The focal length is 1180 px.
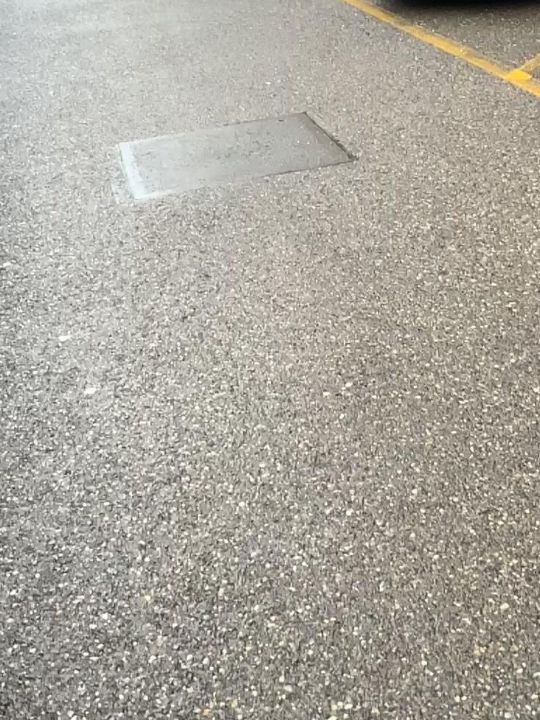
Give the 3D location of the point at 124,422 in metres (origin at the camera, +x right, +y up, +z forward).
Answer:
(-0.40, -0.17, 3.25)

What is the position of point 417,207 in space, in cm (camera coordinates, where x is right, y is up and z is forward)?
(57, 59, 447)

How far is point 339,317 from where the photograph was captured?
12.1 ft

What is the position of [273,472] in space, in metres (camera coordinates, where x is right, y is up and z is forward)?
(0.01, -0.28, 2.93)

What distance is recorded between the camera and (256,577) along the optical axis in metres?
2.57

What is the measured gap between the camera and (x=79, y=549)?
9.01ft

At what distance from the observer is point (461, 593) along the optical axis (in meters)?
2.42

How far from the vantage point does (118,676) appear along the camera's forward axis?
7.69 feet

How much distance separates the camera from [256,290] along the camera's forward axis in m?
3.97

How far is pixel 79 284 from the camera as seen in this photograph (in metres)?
4.19

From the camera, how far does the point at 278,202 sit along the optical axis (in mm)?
4714

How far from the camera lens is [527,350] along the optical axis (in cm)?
334
